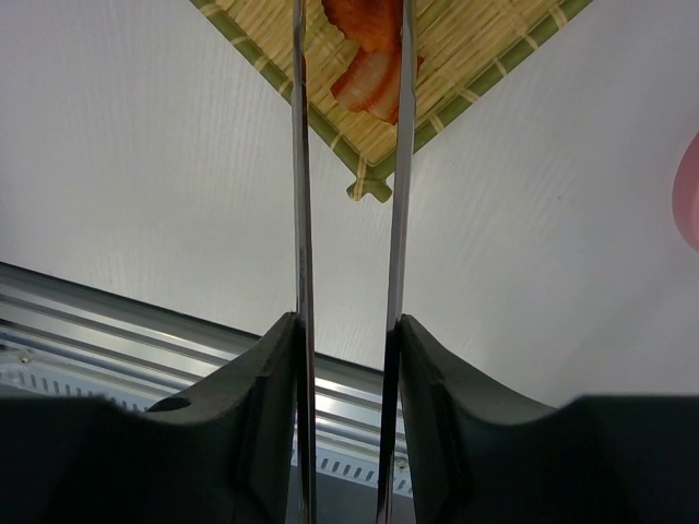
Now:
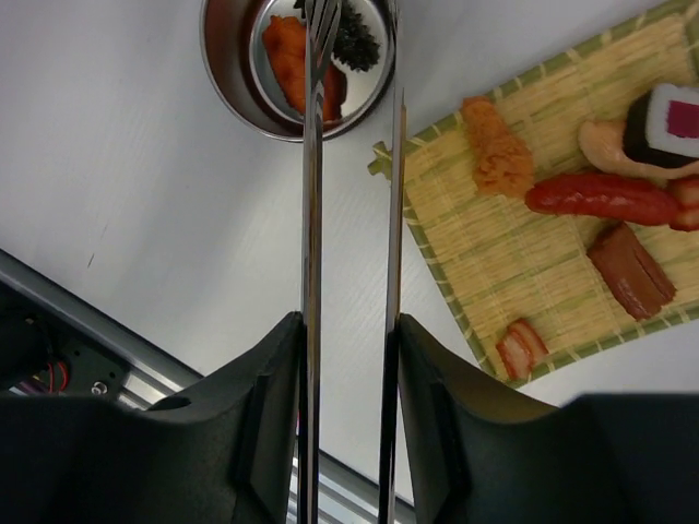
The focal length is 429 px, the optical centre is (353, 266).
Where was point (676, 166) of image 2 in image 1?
out of view
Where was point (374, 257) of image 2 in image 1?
[144, 38]
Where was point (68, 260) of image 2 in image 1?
out of view
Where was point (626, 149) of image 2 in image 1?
out of view
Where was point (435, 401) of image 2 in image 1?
on the gripper
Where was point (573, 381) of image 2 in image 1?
[486, 140]
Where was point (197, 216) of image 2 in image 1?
out of view
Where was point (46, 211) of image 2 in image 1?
out of view
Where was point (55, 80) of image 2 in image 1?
out of view
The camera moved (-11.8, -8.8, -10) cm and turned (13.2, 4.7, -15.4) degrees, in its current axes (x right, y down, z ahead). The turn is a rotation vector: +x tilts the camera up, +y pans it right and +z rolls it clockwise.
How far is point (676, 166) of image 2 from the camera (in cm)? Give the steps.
Match in image 1: out of view, so can't triangulate
Estimated depth ≈ 26.6 cm
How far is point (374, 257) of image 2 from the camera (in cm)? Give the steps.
Match in image 1: (144, 38)
Lens distortion: small
With the camera's turn undone = (144, 38) rotated by (-13.2, -4.7, 15.4) degrees = (175, 99)
Parallax in x = 175 - 374 = -199 px
Pixels from centre = 175 - 353 = -178 px
Depth = (focal length × move right - pixels from centre × move ahead) / parallax = (429 × (-11.8) - (-178) × (-10)) / (-199) = (-5062.2 - 1780) / (-199) = -6842.2 / (-199) = 34.4 cm
